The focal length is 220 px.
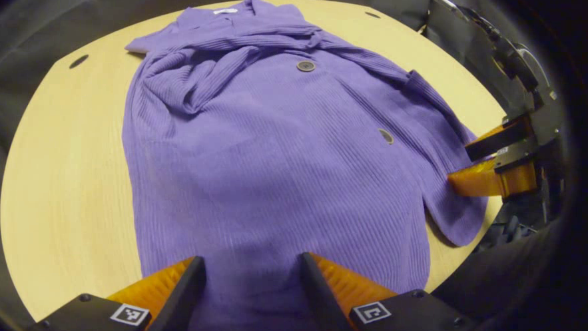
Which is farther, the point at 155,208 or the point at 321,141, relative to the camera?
the point at 321,141

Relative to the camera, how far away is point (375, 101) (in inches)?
8.95

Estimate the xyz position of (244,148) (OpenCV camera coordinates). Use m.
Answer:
(-0.043, -0.016, 0.179)

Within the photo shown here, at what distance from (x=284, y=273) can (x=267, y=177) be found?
8.5cm

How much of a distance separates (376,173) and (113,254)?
24.6cm

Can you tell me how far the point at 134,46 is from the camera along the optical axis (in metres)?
0.241

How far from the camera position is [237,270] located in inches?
5.18

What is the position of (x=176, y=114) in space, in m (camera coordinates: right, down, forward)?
(-0.118, -0.062, 0.189)

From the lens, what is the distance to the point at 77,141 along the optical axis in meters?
0.160

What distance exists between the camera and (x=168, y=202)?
147 mm

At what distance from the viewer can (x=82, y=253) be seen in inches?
4.25

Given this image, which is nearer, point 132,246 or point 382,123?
point 132,246

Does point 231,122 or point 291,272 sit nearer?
point 291,272

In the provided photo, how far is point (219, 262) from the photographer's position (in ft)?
0.433

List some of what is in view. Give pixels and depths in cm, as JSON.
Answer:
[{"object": "purple ribbed cardigan", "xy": [266, 171], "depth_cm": 16.9}, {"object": "round wooden counter", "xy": [72, 190], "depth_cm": 13.2}, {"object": "small white neck label", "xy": [225, 10], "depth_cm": 32.9}]

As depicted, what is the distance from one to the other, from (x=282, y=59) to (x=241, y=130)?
137 millimetres

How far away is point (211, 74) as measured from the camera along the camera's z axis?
20.3cm

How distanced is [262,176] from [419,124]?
206mm
